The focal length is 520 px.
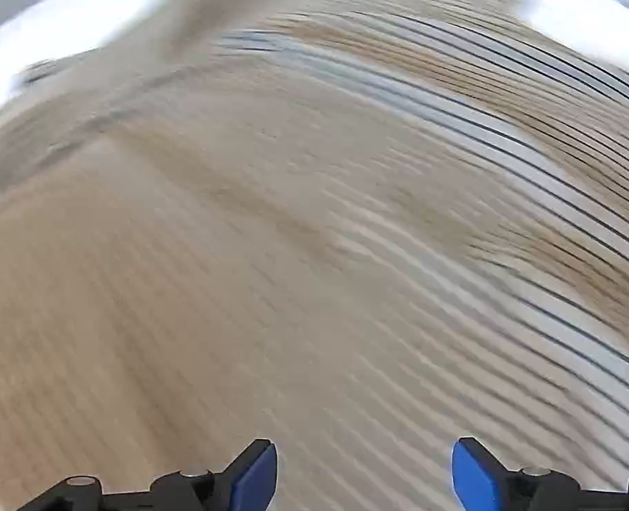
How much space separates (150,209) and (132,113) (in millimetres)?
156

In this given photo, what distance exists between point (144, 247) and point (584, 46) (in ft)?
1.548

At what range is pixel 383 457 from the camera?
0.233 m

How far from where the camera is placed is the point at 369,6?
1.827ft

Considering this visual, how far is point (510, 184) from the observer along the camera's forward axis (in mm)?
328

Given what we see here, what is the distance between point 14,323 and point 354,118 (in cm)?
30.8

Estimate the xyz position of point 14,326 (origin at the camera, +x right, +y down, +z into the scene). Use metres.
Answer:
(-0.225, 0.045, 0.334)

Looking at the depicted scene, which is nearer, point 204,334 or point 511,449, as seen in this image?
point 511,449

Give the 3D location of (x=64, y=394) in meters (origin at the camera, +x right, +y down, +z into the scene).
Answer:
(-0.161, 0.082, 0.292)

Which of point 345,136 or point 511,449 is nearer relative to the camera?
point 511,449

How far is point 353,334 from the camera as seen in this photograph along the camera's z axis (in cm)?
28.1

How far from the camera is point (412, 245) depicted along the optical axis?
31.2 centimetres

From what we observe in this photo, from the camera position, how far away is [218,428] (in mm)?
259

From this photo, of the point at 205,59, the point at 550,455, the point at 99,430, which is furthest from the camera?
the point at 205,59

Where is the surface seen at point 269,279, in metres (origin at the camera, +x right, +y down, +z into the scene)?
(-0.028, 0.014, 0.315)

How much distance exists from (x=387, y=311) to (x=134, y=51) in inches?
17.91

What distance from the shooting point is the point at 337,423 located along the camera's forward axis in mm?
250

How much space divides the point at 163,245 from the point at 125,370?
0.323ft

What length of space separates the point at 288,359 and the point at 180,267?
108 mm

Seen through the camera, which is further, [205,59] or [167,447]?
[205,59]

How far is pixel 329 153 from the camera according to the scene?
0.386 meters

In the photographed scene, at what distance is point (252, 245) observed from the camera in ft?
1.104

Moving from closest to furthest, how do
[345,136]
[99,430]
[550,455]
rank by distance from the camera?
[550,455], [99,430], [345,136]
